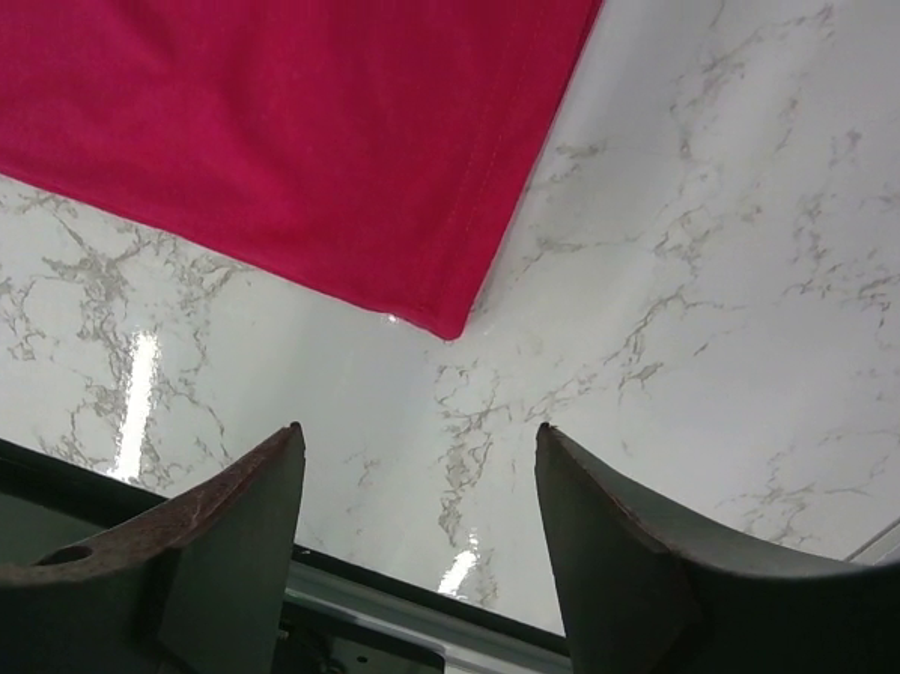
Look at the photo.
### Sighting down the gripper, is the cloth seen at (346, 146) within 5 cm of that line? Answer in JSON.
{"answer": true}

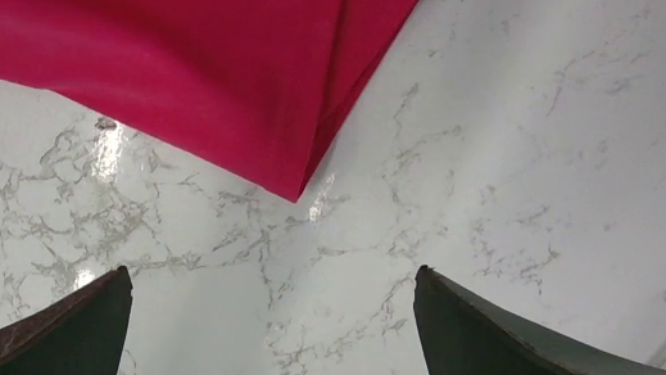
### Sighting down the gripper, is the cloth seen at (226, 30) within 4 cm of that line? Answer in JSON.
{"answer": true}

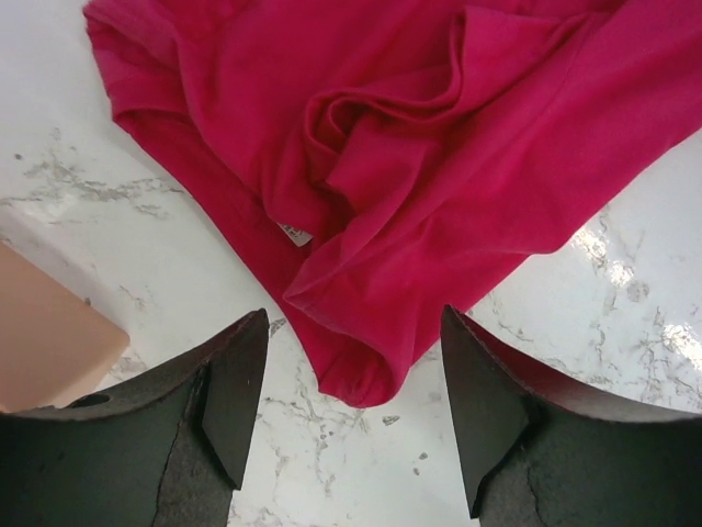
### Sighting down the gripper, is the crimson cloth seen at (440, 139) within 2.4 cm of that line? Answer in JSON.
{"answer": false}

